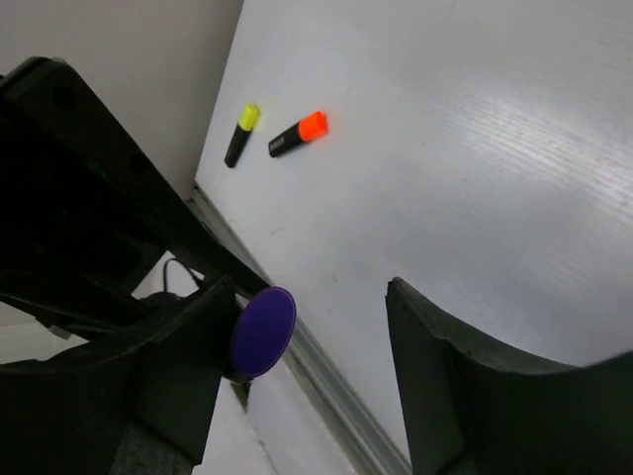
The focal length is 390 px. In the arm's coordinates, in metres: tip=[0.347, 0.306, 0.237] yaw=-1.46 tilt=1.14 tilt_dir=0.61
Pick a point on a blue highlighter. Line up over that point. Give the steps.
Blue highlighter: pixel (262, 331)
Going straight down, the gripper lands at: (523, 269)
Offset right in the picture ≈ 0.019 m (measured parallel to the ground, though from here the point appears left of the landing spot)
Offset up in the picture ≈ -0.010 m
Picture right, in the arm's axes = (cos(yaw), sin(yaw)) = (cos(-1.46), sin(-1.46)) = (0.111, -0.994)
Picture up, in the arm's axes = (-sin(yaw), cos(yaw)) = (0.994, 0.111)
Move = offset right × picture right + offset up × picture up = 0.019 × (0.111, -0.994) + (-0.010) × (0.994, 0.111) = (-0.008, -0.020) m
New position = tip + move = (0.347, 0.306) + (-0.008, -0.020) = (0.339, 0.286) m
Length of the move = √((-0.008)² + (-0.020)²) = 0.022 m
Lined up to begin with (within 0.02 m)? 0.022 ≥ 0.02, so no
